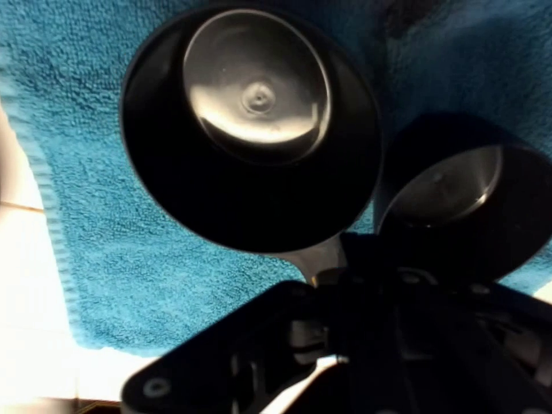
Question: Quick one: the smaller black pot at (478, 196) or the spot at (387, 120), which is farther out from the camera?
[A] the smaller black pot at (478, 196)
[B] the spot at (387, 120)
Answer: [A]

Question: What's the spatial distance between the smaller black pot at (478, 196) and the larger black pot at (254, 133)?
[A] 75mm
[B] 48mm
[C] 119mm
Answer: [C]

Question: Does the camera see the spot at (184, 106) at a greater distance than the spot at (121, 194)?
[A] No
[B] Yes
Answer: [A]

